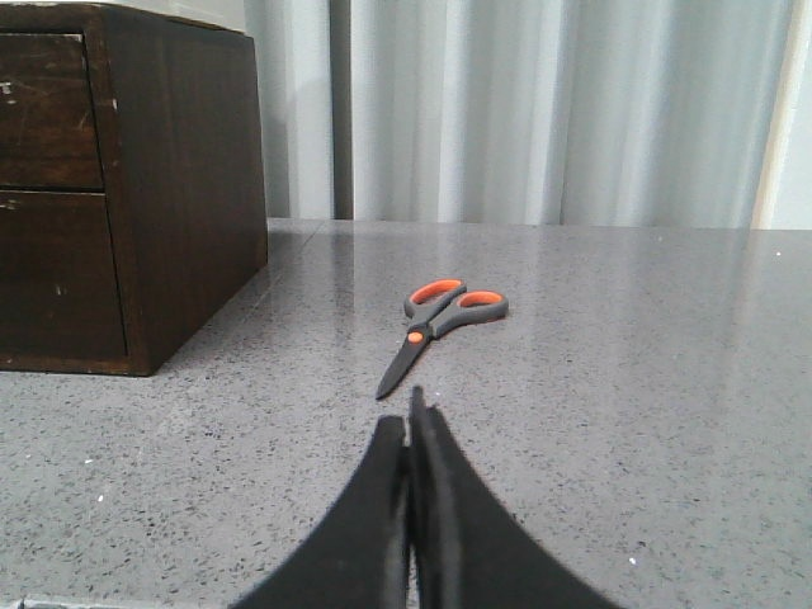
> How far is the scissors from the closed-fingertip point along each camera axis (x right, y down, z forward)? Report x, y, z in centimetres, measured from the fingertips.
(2.5, -1.8, 36.6)
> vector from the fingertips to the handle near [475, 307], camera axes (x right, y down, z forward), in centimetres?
(5.3, -1.8, 36.3)
